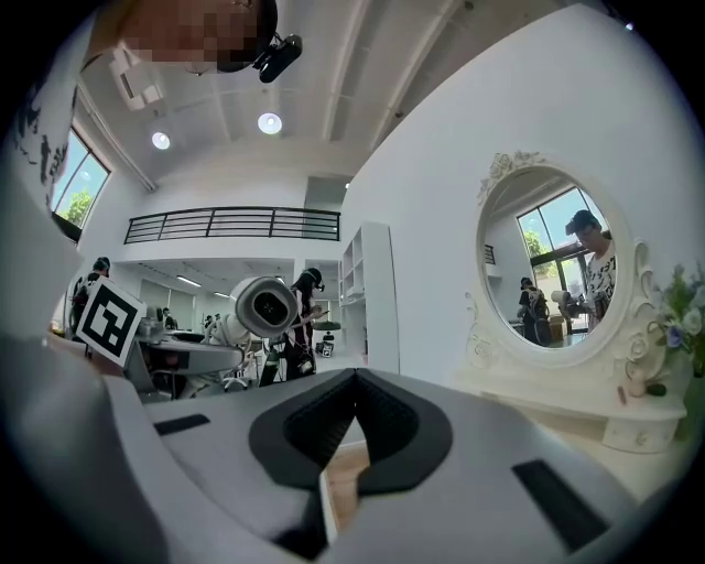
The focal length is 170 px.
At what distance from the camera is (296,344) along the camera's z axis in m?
1.370

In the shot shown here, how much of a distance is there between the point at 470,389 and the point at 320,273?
4.952ft

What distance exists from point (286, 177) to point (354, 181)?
245.2 centimetres

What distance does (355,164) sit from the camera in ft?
14.550

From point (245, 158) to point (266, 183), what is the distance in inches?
51.41

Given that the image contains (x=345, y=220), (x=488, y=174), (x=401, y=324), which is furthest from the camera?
(x=345, y=220)

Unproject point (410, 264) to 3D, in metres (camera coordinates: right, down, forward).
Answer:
(0.374, -0.140, 1.093)

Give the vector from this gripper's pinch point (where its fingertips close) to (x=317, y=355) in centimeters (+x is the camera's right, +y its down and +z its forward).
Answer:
(-35.1, 61.5, 140.1)

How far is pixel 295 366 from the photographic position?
134.1 cm

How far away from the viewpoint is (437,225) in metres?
0.822

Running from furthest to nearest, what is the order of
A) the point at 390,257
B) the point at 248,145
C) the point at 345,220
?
the point at 248,145, the point at 345,220, the point at 390,257

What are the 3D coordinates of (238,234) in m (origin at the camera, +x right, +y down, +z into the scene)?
(-2.619, -1.158, 3.206)

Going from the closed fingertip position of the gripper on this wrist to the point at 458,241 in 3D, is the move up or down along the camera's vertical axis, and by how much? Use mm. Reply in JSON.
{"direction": "up", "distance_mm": 256}

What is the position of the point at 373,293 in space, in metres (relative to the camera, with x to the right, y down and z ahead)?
(0.141, 0.060, 1.242)

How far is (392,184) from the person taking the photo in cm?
134.0

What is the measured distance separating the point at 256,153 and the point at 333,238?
366.5cm

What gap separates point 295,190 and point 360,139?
269.9 cm

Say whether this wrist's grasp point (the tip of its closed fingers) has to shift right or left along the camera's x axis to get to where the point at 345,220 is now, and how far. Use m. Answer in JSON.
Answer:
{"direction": "left", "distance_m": 0.193}

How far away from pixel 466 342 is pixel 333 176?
16.677 ft

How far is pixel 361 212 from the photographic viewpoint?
7.273 ft

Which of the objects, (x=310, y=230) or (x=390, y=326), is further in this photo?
(x=310, y=230)

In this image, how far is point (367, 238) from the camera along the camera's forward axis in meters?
1.338

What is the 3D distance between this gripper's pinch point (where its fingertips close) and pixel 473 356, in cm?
68.8

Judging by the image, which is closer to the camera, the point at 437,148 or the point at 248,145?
the point at 437,148

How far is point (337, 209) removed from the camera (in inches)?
168.61

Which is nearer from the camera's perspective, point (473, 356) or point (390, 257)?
point (473, 356)

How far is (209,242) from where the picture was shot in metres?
2.952
